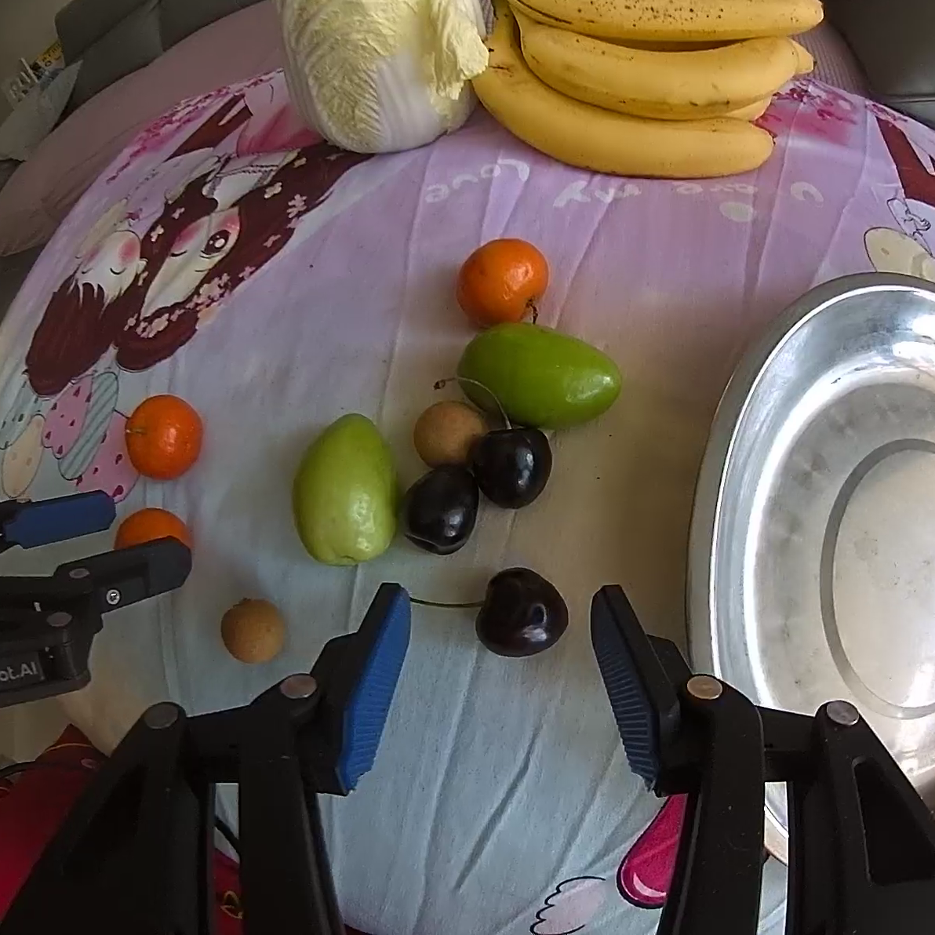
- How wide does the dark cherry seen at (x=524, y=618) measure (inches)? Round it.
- 1 in
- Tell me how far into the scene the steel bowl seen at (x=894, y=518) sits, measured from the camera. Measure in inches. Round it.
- 5 in
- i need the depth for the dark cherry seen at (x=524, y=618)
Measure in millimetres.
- 137 mm
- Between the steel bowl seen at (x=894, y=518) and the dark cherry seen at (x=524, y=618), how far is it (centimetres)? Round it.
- 15 cm
